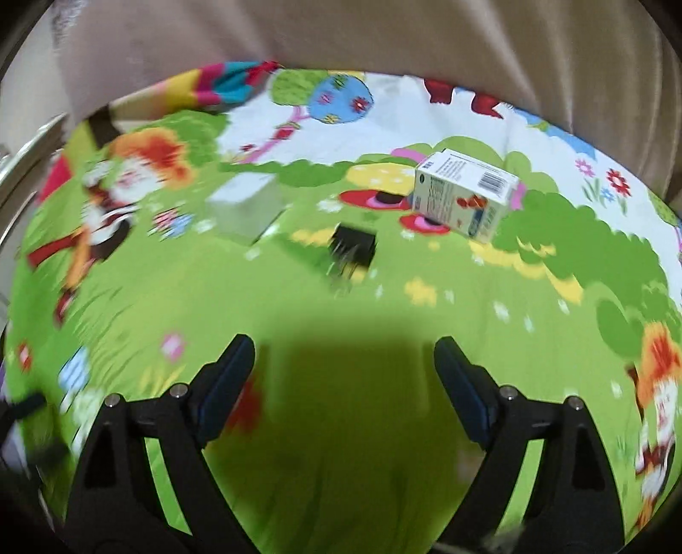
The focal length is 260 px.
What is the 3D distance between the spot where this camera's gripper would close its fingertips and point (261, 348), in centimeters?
4.9

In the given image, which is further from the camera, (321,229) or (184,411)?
(321,229)

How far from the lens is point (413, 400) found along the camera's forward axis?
0.11 m

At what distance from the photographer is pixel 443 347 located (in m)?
0.10

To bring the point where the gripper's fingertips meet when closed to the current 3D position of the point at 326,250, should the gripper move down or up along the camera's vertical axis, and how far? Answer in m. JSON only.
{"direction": "up", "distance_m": 0.047}

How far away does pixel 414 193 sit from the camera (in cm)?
18.6

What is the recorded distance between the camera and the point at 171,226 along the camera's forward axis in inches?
8.34

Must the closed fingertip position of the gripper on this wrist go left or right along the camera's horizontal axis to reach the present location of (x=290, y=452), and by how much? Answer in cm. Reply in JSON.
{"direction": "left", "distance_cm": 2.7}

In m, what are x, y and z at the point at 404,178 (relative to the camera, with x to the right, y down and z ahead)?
(0.056, -0.081, 0.230)

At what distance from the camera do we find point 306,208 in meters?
0.21

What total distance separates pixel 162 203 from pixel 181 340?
18.3cm

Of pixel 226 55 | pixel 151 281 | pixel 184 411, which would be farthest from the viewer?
pixel 226 55

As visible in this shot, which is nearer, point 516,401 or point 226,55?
point 516,401

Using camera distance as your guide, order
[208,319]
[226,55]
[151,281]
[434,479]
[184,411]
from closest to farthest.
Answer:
[184,411] → [434,479] → [208,319] → [151,281] → [226,55]

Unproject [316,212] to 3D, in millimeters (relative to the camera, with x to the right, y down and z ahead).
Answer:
(-23, -43, 205)

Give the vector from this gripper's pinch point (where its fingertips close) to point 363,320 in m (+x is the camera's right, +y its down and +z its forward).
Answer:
(0.009, -0.006, 0.015)

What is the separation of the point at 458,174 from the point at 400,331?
0.12 metres

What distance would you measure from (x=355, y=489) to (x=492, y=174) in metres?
0.21

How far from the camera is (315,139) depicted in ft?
0.96

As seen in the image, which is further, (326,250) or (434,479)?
(326,250)

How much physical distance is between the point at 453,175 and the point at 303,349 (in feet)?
0.48

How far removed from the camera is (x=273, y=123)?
1.068ft

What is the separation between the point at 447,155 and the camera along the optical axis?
182 millimetres

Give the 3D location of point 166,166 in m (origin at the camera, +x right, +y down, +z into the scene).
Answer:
(-0.219, -0.123, 0.250)

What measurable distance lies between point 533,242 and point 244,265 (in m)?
0.22

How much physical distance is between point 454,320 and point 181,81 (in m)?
0.41

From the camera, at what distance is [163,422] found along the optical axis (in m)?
0.05
